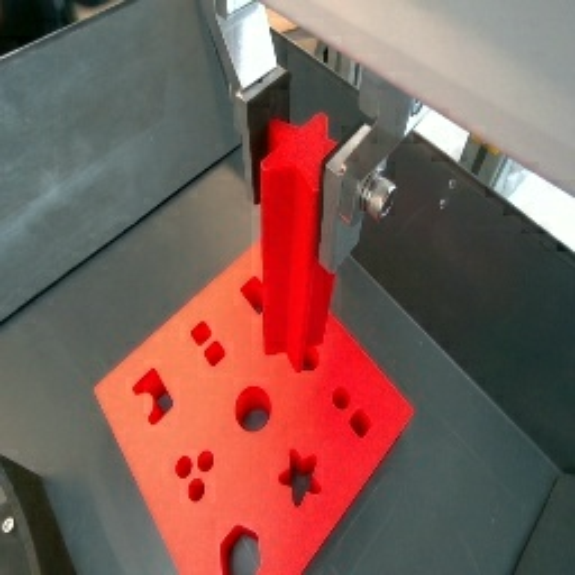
I'm trying to tell which is farther from the camera, the surface at (x=254, y=59) or the surface at (x=275, y=535). The surface at (x=275, y=535)
The surface at (x=232, y=252) vs the bar near (x=293, y=250): is the first one farther from the camera? (yes/no) Yes
The surface at (x=275, y=535) from the bar near (x=293, y=250), distance? Approx. 230 mm
Is the surface at (x=218, y=169) more in the foreground than the surface at (x=513, y=535)? (yes/no) No
Less than 400 mm between the lens and the surface at (x=189, y=180)? (yes/no) No
